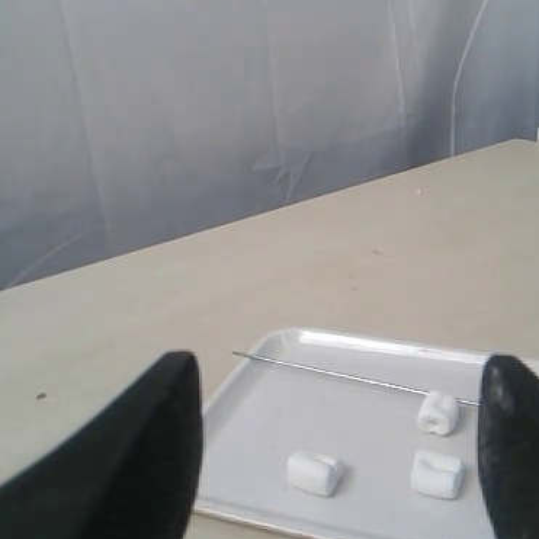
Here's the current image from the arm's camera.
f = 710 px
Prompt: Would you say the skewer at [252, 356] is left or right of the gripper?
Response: left

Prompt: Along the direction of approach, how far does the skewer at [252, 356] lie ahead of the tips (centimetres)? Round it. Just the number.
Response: 36

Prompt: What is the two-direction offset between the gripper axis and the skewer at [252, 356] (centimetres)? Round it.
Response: left by 6, then down by 22

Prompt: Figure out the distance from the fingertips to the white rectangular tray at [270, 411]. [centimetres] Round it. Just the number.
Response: 38

